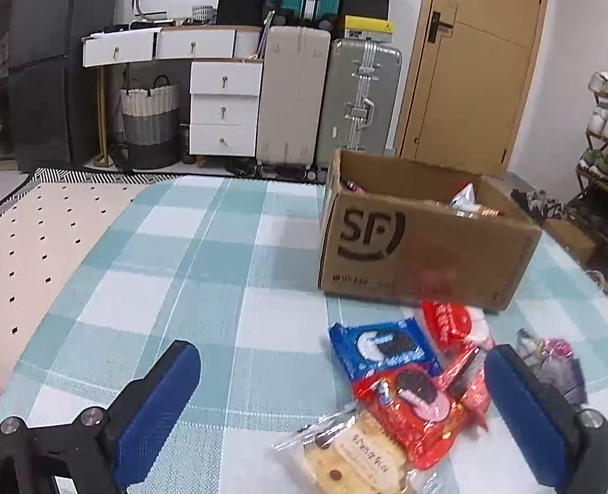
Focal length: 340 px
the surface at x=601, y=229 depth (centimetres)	117
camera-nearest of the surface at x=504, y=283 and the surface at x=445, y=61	surface at x=504, y=283
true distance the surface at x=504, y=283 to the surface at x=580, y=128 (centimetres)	213
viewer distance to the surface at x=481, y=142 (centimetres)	221
